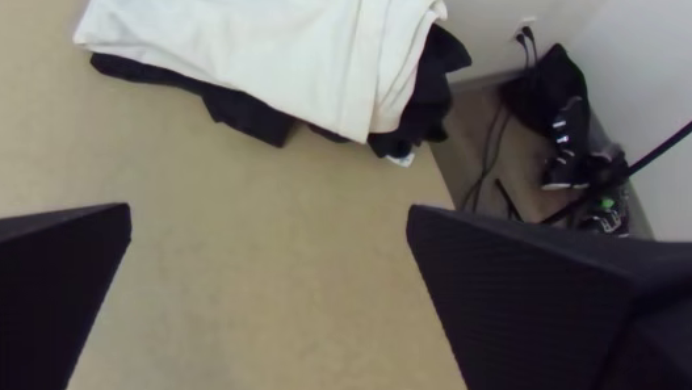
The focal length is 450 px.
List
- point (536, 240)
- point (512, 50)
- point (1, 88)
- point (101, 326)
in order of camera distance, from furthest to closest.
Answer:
point (512, 50) > point (1, 88) > point (101, 326) > point (536, 240)

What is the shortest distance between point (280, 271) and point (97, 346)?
0.147 metres

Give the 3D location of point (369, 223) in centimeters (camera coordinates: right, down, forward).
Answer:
(1.9, 2.4, 36.6)

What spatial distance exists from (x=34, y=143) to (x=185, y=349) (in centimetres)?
21.0

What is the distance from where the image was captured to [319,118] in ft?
1.081

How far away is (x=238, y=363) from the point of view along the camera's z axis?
302 mm

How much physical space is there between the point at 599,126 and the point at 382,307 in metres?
1.634

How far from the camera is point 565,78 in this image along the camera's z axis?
1.518 m

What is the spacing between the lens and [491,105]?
162.1 cm

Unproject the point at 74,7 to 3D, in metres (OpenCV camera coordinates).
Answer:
(-0.271, -0.181, 0.363)

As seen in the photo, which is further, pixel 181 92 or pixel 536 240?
pixel 181 92

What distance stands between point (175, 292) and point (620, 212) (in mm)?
1650

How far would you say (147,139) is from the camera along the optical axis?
0.341 m

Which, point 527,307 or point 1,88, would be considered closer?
point 527,307

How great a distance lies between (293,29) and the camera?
327 millimetres

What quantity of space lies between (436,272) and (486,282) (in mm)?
20

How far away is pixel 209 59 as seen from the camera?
320 mm

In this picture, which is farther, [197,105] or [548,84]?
[548,84]

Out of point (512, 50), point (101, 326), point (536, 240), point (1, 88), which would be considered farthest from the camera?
point (512, 50)

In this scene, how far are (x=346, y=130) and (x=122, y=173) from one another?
7.02 inches

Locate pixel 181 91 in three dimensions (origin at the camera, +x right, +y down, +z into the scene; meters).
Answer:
(-0.141, -0.088, 0.364)

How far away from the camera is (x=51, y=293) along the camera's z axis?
0.220 feet

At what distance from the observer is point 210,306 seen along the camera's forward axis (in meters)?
0.311
